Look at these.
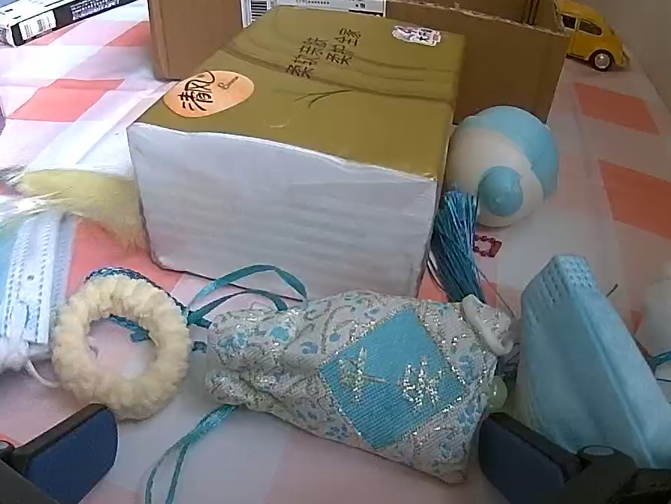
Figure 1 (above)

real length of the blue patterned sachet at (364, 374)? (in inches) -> It's about 2.9 inches long.
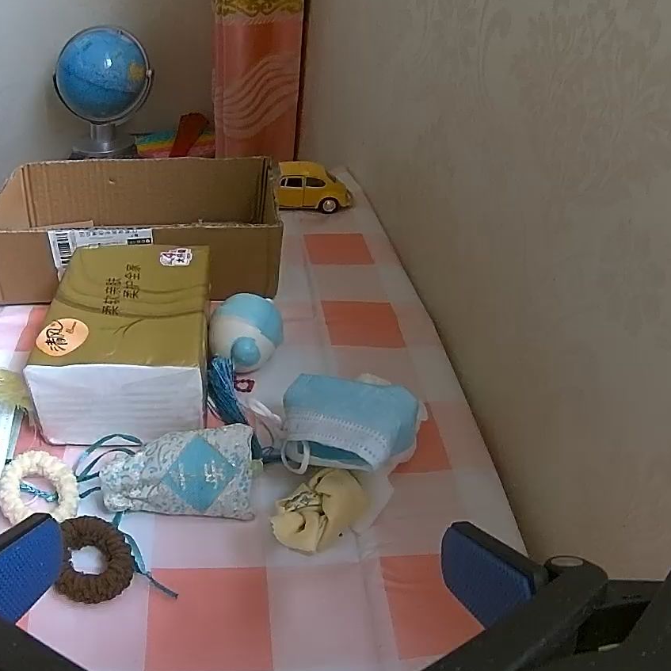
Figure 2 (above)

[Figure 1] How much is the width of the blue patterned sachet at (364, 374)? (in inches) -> Somewhere near 1.6 inches.
